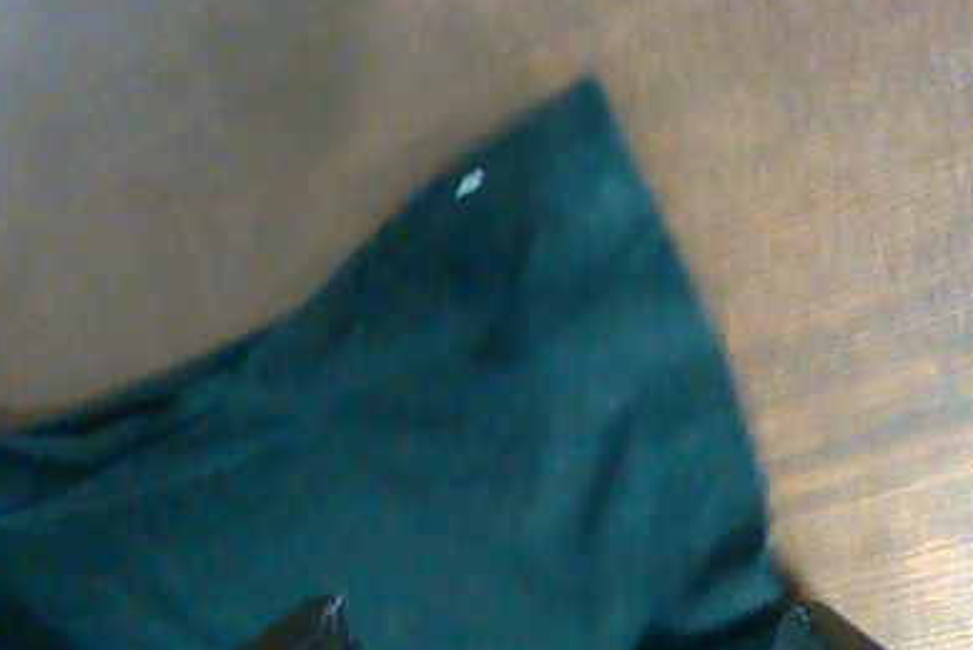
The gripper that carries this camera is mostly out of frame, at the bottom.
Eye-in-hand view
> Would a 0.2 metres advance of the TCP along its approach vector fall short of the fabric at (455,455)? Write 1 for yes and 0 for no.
0
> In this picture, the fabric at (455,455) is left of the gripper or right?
left
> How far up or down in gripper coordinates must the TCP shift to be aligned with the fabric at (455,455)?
down by 0.056 metres
